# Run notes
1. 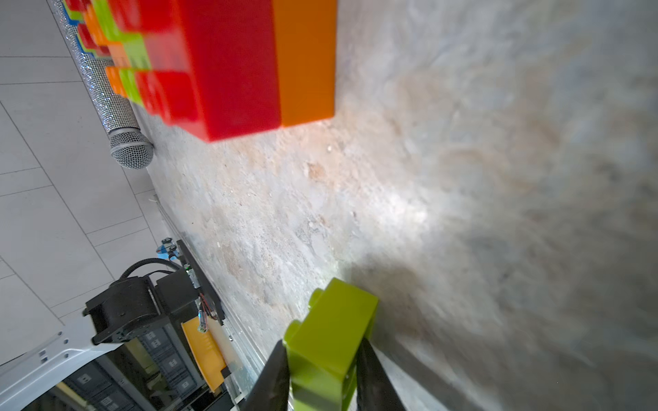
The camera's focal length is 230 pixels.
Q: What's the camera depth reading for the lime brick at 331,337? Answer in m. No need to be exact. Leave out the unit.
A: 0.08
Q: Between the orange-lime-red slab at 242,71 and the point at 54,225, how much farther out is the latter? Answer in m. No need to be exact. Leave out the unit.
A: 0.48
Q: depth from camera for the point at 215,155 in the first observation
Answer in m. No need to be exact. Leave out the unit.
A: 0.17
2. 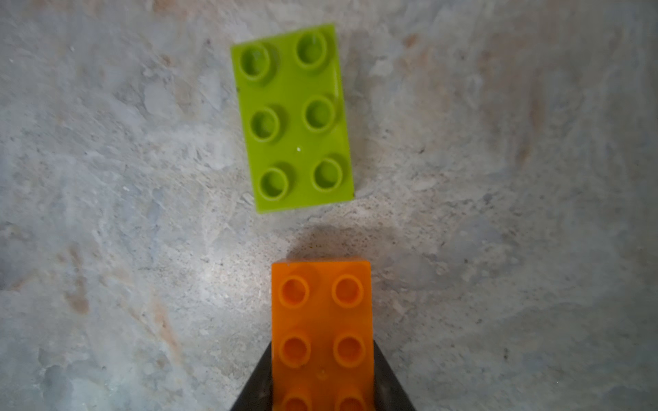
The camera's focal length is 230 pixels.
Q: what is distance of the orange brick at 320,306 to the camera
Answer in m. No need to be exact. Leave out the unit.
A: 0.07
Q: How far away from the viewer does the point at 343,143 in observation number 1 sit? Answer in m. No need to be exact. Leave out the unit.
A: 0.07
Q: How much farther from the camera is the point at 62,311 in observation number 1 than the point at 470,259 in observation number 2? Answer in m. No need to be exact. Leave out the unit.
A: 0.52
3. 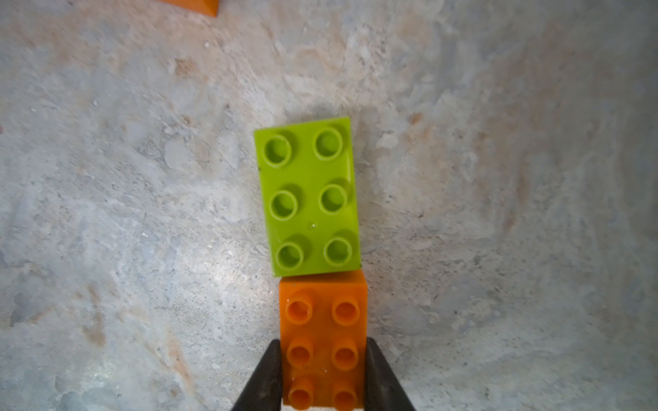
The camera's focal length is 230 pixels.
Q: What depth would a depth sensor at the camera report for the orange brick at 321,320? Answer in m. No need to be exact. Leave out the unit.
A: 0.08
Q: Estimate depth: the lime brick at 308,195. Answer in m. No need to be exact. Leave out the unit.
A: 0.08
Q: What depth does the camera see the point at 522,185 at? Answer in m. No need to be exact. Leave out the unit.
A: 0.09
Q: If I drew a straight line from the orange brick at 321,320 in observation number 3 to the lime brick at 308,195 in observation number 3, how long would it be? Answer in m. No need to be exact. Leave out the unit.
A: 0.04
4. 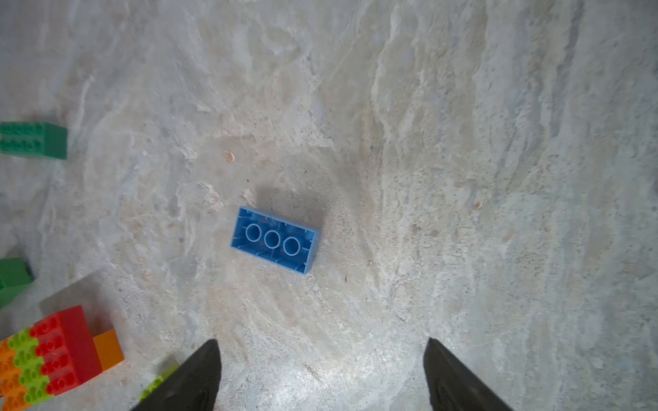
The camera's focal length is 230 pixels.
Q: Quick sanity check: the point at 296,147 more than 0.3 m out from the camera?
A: Nope
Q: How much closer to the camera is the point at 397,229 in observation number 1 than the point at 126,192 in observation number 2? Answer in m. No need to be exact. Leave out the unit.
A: 0.03
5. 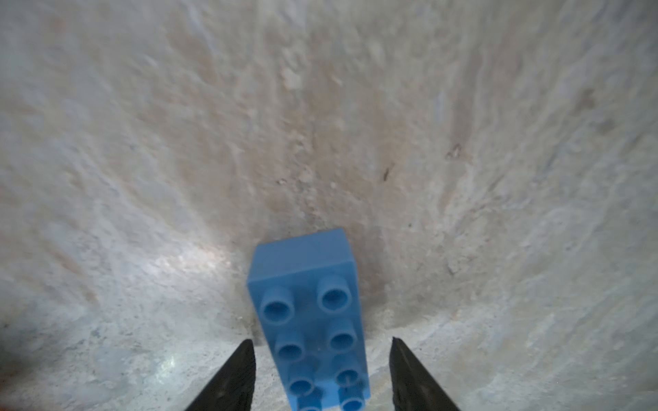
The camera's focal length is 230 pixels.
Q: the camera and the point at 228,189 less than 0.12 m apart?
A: Yep
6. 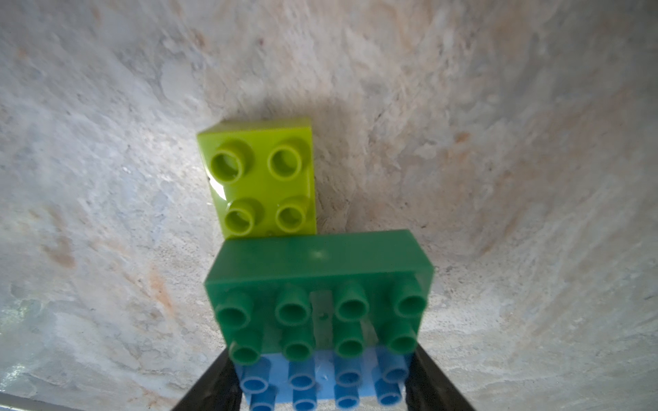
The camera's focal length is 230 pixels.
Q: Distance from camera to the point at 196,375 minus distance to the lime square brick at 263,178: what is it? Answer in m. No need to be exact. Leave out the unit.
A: 0.07
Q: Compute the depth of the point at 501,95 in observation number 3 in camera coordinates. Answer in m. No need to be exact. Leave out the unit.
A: 0.09
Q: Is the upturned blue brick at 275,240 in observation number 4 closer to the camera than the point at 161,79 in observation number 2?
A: Nope
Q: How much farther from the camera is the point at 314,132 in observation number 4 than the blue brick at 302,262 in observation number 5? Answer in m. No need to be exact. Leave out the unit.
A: 0.12
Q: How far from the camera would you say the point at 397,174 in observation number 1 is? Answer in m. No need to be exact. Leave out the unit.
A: 0.06
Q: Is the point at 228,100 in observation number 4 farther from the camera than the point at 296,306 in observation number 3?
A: Yep
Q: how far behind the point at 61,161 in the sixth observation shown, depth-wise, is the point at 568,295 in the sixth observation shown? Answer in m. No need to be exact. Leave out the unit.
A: 0.04
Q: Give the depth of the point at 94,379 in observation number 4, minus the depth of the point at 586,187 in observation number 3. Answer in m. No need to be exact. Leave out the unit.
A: 0.16
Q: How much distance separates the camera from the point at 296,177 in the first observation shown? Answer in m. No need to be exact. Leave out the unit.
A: 0.10
